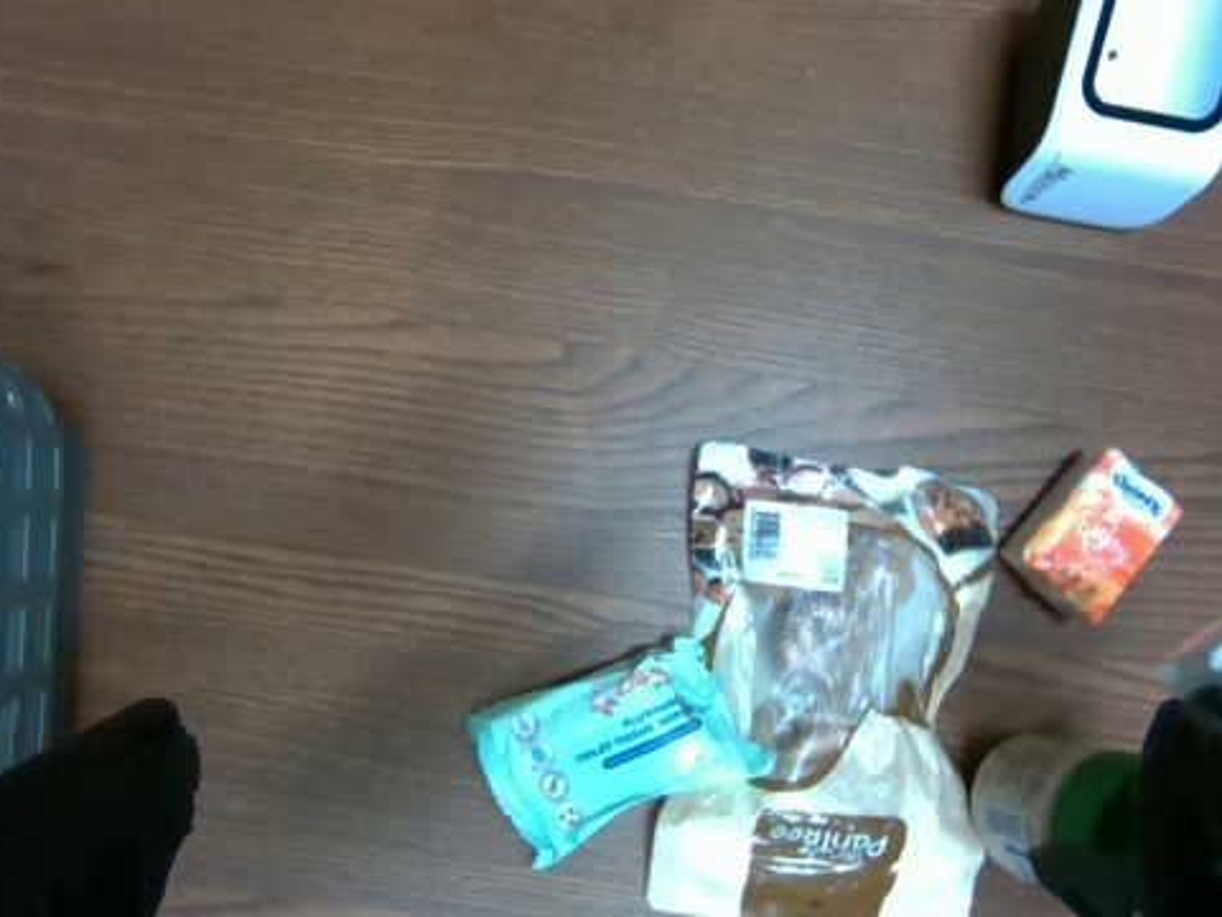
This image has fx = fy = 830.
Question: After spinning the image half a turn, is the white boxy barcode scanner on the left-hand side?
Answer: yes

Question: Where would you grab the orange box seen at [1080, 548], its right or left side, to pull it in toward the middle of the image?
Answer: left

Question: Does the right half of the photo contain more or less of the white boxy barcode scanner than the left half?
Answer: more

